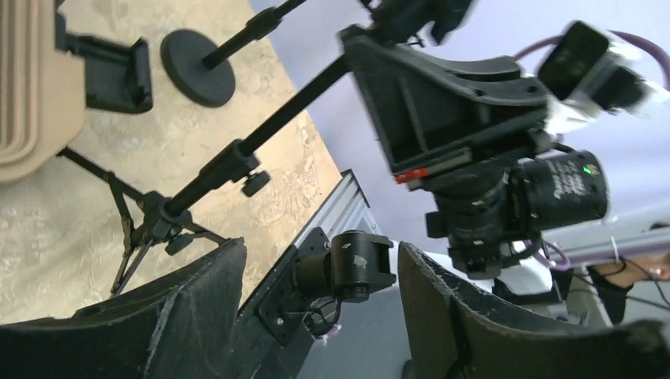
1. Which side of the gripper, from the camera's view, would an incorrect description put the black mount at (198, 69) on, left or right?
Right.
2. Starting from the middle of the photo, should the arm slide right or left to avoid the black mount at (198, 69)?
Right.
